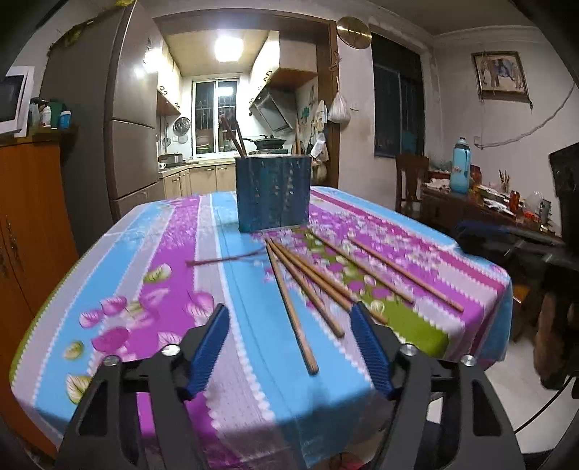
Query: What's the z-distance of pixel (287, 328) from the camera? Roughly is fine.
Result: 19 cm.
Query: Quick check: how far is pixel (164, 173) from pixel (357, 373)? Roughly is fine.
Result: 193 cm.
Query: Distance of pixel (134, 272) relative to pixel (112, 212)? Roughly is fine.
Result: 70 cm.
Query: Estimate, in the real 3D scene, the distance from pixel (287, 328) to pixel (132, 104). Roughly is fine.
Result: 116 cm.
